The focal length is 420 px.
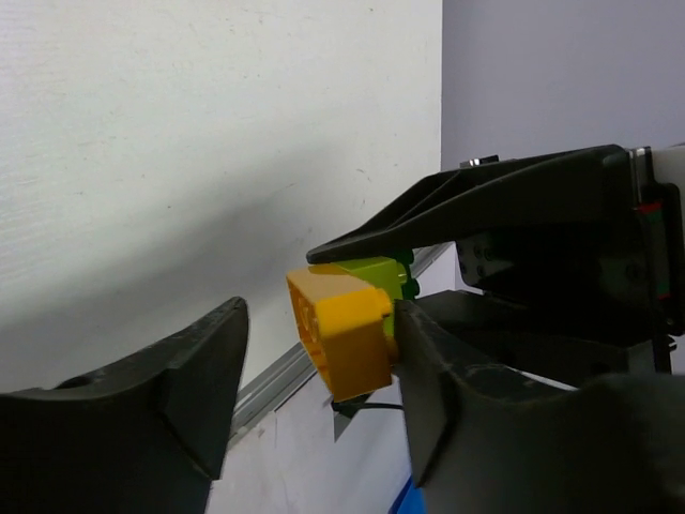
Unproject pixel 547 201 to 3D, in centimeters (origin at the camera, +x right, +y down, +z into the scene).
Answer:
(6.8, -1.9, 13.3)

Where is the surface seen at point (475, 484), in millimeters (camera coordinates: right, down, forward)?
(23, 36, 67)

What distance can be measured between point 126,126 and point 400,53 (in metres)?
0.356

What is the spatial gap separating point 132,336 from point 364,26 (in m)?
0.359

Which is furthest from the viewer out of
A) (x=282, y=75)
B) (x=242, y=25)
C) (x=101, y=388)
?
(x=282, y=75)

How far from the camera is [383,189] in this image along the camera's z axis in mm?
511

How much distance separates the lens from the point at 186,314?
0.302 metres

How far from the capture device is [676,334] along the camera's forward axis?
5.29 inches

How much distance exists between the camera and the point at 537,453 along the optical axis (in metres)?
0.049

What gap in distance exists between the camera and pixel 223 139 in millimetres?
301

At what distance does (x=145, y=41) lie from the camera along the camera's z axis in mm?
243

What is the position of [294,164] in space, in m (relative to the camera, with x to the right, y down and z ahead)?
(-0.035, -0.085, 0.370)

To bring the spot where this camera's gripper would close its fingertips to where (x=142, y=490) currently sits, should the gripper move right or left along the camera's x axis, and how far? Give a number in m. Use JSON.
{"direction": "left", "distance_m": 0.028}

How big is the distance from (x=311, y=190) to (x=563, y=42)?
1.375 feet

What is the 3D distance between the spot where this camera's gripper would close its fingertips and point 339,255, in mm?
37

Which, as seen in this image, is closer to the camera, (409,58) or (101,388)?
(101,388)

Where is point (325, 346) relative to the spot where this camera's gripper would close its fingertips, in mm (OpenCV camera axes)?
(3, 8, -28)

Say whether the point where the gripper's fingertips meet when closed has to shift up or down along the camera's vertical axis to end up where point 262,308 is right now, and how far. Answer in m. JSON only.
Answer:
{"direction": "down", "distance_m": 0.025}

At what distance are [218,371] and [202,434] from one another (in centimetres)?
1.7

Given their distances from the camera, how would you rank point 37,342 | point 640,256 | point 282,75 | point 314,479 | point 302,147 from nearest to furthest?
point 640,256
point 37,342
point 282,75
point 302,147
point 314,479

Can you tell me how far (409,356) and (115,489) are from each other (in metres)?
0.074

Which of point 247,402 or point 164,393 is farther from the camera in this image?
point 247,402

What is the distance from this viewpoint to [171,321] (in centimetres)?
29.3

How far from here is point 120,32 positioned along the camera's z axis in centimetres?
23.0

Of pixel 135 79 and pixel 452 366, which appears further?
pixel 135 79

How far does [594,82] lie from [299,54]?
42.5 centimetres

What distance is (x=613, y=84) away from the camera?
0.536 meters
